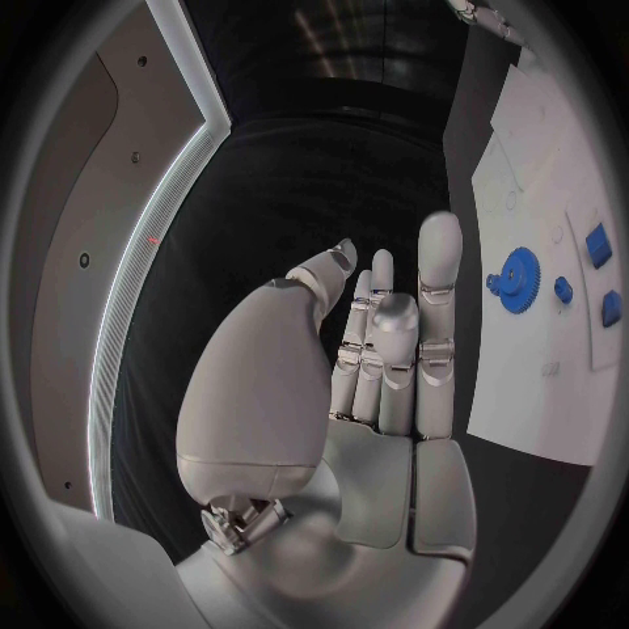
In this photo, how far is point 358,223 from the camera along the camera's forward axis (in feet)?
1.937

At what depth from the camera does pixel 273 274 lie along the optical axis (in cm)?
63.7

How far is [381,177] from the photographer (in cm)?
61.5

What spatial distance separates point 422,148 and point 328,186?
0.509 meters

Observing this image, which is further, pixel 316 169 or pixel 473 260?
pixel 316 169

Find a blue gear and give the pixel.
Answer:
[518,279]

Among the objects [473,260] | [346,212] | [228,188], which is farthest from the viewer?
[228,188]

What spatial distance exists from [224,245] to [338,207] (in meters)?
0.539

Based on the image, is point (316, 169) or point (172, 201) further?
point (172, 201)

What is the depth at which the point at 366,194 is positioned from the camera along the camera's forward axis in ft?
2.012

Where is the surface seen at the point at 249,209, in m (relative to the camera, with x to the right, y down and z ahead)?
(-0.326, -0.415, 0.772)

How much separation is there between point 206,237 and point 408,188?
0.987 meters

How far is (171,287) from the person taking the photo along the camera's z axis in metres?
0.821

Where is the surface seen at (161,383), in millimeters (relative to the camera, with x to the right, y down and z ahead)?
(-795, 280, 682)

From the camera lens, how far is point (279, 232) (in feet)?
2.222

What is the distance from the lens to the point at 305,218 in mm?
659

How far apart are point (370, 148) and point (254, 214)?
60.1 centimetres

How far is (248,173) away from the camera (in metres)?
0.870
